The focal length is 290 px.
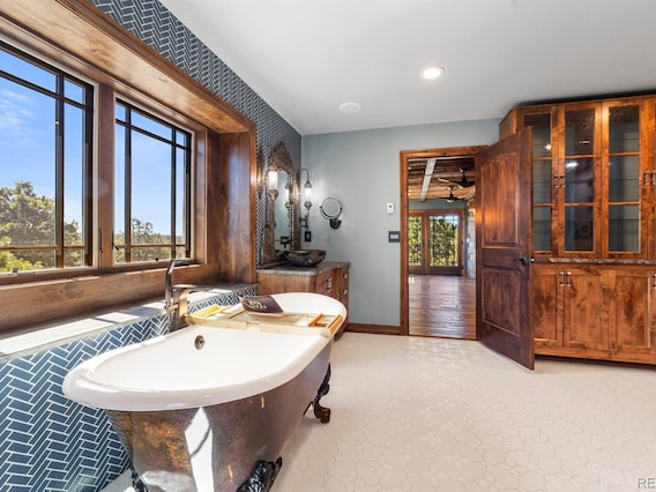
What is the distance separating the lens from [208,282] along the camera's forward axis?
7.90ft

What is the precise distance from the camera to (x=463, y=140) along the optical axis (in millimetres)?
3166

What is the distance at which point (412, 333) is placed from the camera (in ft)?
11.2

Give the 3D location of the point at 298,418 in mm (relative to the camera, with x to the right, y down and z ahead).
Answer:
(-123, 754, 1291)

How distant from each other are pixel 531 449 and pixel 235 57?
3018mm

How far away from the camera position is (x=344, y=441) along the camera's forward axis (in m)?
1.62

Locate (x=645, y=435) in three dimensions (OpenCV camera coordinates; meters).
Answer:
(1.79, 1.07, 1.57)

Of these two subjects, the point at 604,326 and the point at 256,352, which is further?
the point at 604,326

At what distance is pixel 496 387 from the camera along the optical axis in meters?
2.14

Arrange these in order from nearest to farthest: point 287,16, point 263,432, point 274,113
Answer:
point 263,432 → point 287,16 → point 274,113

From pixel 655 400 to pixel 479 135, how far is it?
2641mm

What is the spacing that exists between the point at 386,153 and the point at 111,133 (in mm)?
2597

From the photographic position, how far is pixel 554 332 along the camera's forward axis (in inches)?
99.8

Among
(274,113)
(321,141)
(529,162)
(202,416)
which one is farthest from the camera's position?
(321,141)

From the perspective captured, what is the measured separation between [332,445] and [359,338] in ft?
5.57

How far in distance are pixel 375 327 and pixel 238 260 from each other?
182cm

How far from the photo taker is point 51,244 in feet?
4.85

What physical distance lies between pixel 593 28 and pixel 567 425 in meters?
2.41

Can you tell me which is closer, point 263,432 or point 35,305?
point 263,432

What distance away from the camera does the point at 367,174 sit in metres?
3.47

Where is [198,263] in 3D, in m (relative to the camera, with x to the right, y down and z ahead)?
(-1.01, 0.14, 2.37)

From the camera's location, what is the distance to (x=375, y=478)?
53.7 inches
